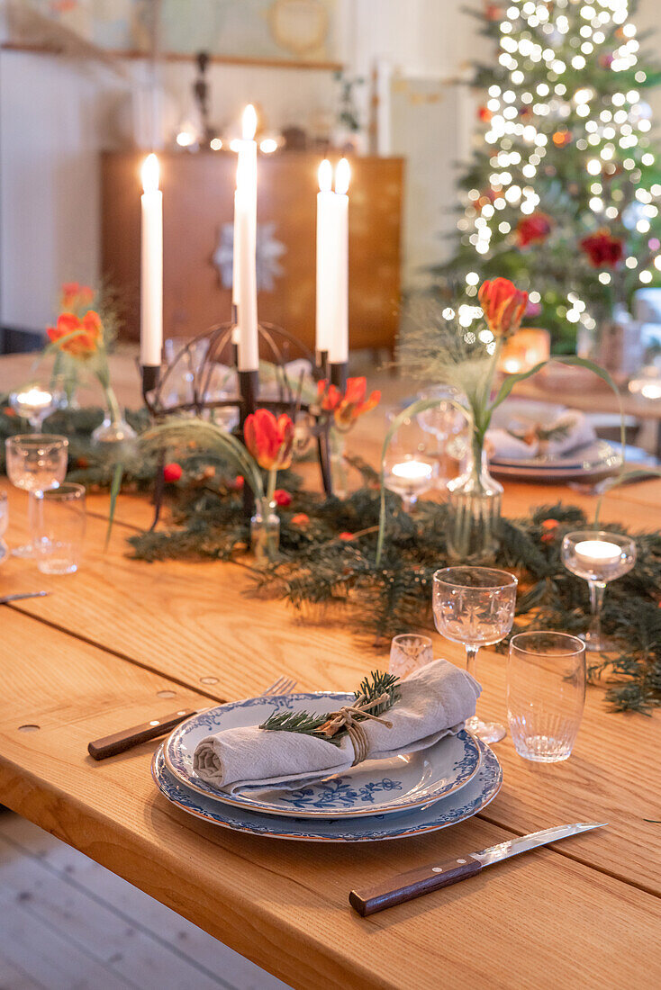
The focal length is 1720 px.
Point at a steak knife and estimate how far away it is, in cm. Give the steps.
Position in the image: (456, 869)
Edges: (351, 904), (607, 822)
Size in the image = √((607 - 351)² + (904 - 822)²) = 269 px
True size ≈ 18.4 cm
Depth = focal length · true size / size in the image = 1720 · 18.4 / 269 = 117.7 cm
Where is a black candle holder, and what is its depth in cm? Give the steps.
Position in the image: (246, 389)
Edges: (143, 385), (343, 389)
Size in the image = √((343 - 143)² + (389 - 385)²) = 200 px
True size ≈ 23.4 cm
Depth = focal length · true size / size in the image = 1720 · 23.4 / 200 = 201.2 cm
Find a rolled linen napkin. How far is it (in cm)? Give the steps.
Position in the image: (320, 758)
Edges: (199, 775), (479, 696)
Size in the image = √((479 - 199)² + (775 - 696)²) = 291 px
True size ≈ 21.3 cm
Depth = focal length · true size / size in the image = 1720 · 21.3 / 291 = 125.9 cm
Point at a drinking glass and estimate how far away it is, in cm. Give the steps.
Position in the image: (475, 620)
Edges: (470, 568), (485, 741)
Size in the image = √((485 - 470)² + (741 - 568)²) = 174 px
True size ≈ 14.5 cm
Depth = focal length · true size / size in the image = 1720 · 14.5 / 174 = 143.3 cm
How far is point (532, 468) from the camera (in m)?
2.30
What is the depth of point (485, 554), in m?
1.81
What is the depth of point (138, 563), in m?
1.90
